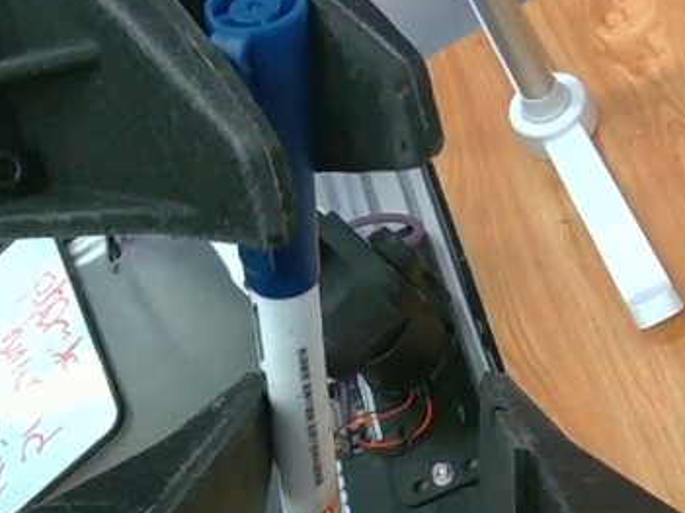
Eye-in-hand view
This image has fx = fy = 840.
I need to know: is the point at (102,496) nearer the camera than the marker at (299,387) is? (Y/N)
Y
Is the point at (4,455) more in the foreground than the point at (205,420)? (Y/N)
N
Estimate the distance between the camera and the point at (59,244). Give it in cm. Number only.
85.2
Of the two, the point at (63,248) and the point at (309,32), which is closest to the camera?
point at (309,32)
